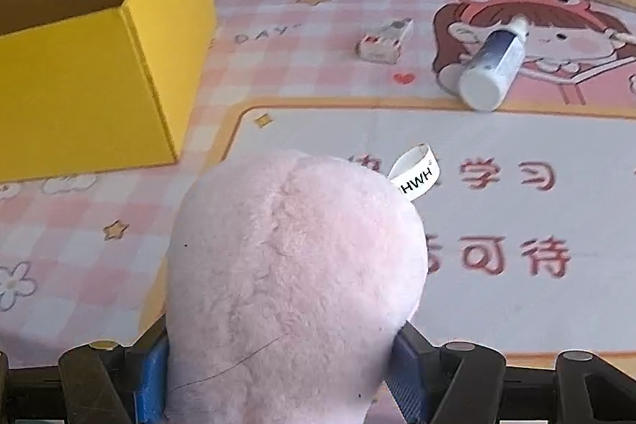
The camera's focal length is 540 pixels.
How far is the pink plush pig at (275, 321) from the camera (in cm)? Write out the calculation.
Actual span ≈ 5.0 cm
Opposite edges: (167, 310), (394, 335)
Span in the image = √((394 - 167)² + (335 - 310)²) = 228 px
Distance from the camera = focal length · actual span / span in the image = 540 · 5.0 / 228 = 11.8 cm
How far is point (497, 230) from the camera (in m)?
0.281
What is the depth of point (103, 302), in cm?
28.4
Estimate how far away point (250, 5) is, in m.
0.529
